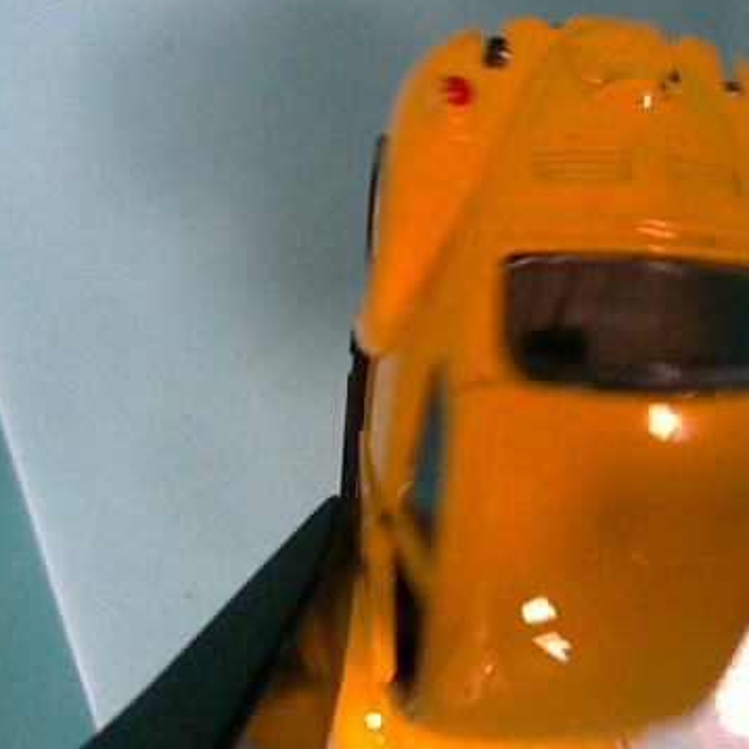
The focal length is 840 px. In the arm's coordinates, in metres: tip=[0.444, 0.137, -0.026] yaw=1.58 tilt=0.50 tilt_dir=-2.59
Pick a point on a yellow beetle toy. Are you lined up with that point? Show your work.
Yellow beetle toy: at (599, 379)
Where the gripper would land: (553, 501)
Offset right in the picture ≈ 0.007 m
Offset up in the picture ≈ 0.019 m
Picture right, in the arm's axes = (cos(yaw), sin(yaw)) = (cos(1.58), sin(1.58)) = (-0.009, 1.000)
Picture up, in the arm's axes = (-sin(yaw), cos(yaw)) = (-1.000, -0.009)
Move = offset right · picture right + offset up · picture up = 0.007 · (-0.009, 1.000) + 0.019 · (-1.000, -0.009) = (-0.019, 0.007) m
New position = tip + move = (0.444, 0.137) + (-0.019, 0.007) = (0.425, 0.144) m
Distance to move = √((-0.019)² + 0.007²) = 0.02025 m
Lined up (within 0.02 m)? 0.02025 ≥ 0.02, so no
